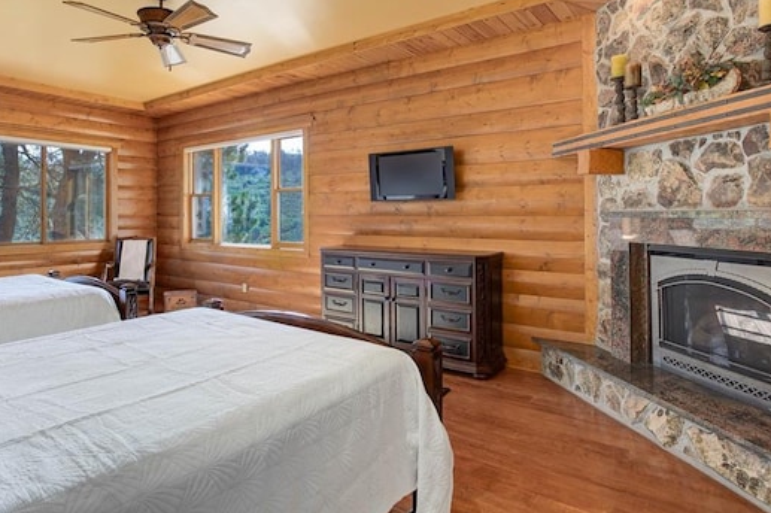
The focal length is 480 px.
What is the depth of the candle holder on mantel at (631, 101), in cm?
307.7
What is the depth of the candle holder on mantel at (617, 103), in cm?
309.4
